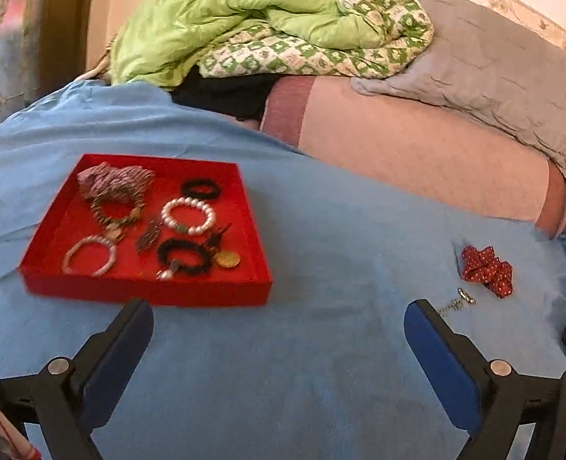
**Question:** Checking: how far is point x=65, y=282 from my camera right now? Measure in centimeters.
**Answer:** 21.9 cm.

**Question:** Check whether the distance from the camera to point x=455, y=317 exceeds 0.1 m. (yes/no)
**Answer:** Yes.

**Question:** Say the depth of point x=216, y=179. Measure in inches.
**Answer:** 17.9 in.

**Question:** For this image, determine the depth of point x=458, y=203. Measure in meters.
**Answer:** 0.630 m.

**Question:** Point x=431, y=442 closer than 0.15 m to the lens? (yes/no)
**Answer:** No.

